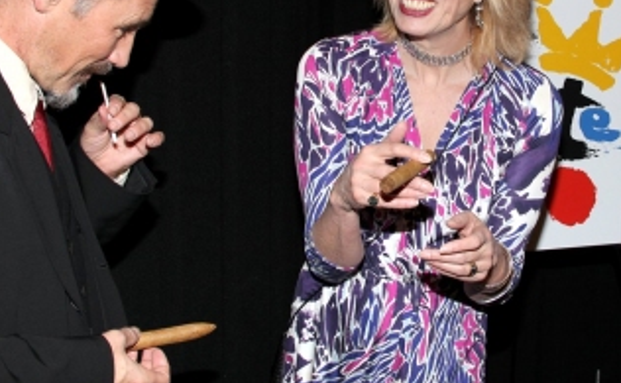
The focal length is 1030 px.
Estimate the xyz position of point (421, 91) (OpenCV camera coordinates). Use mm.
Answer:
(266, -241, 2456)

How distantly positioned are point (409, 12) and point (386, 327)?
73 centimetres

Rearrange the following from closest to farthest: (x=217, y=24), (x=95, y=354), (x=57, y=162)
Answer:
(x=95, y=354) < (x=57, y=162) < (x=217, y=24)

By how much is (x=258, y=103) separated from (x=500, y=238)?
1159 mm

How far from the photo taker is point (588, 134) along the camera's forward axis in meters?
3.57

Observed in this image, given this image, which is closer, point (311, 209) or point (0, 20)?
point (0, 20)

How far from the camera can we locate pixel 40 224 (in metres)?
1.83

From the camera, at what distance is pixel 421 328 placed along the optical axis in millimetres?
2370

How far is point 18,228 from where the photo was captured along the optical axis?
70.4 inches

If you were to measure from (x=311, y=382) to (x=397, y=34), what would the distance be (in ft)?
2.81

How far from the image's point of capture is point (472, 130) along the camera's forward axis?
94.1 inches

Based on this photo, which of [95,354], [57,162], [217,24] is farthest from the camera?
[217,24]

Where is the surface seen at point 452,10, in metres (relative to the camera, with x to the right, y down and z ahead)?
(0.33, -0.42, 2.38)

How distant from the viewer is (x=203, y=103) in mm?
3201

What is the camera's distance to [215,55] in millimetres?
3177

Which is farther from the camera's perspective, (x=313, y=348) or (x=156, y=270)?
(x=156, y=270)

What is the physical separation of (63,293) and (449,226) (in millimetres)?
777

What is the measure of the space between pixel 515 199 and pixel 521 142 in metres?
0.14

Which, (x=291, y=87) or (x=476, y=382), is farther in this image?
(x=291, y=87)

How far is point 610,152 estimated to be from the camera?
141 inches

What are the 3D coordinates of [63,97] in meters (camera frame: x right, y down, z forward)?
(-0.47, -0.18, 2.02)

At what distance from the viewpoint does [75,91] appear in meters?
2.05

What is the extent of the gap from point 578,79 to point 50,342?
2339mm
